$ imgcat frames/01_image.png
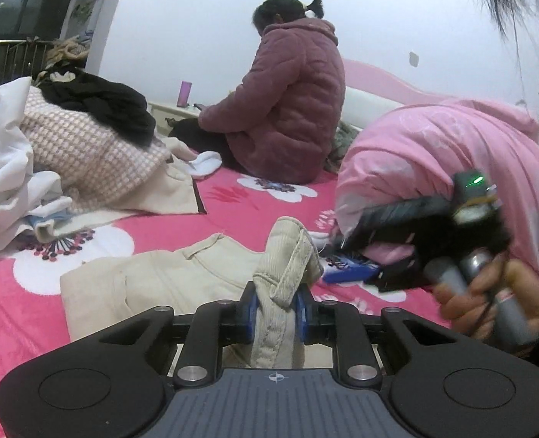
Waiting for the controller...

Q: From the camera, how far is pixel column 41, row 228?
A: ~28.8 centimetres
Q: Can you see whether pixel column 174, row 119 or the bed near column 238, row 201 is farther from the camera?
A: Pixel column 174, row 119
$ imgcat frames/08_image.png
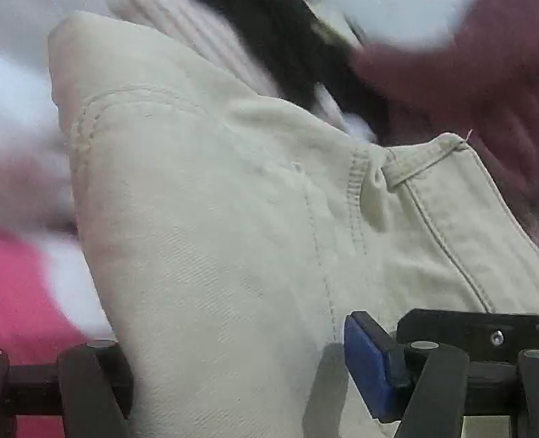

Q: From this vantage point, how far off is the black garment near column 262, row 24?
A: ~44.0 centimetres
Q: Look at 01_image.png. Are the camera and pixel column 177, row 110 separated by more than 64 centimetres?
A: Yes
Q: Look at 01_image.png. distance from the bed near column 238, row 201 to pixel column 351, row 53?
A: ~125.8 centimetres
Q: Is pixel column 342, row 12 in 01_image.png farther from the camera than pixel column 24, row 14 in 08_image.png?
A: Yes
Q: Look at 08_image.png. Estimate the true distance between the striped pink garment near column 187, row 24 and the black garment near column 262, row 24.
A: ~7.7 centimetres
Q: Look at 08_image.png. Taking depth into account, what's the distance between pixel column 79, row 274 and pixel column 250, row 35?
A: ~25.0 centimetres
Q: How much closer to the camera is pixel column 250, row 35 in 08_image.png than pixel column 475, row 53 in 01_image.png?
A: 60.5 centimetres
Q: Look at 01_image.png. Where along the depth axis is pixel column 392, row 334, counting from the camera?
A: ~7.6 centimetres
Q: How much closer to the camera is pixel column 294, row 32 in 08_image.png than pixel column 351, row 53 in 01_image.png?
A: 89.2 centimetres
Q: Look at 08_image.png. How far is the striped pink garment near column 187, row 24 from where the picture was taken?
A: ~39.6 centimetres
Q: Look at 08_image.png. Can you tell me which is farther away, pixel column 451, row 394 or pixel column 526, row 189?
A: Pixel column 526, row 189
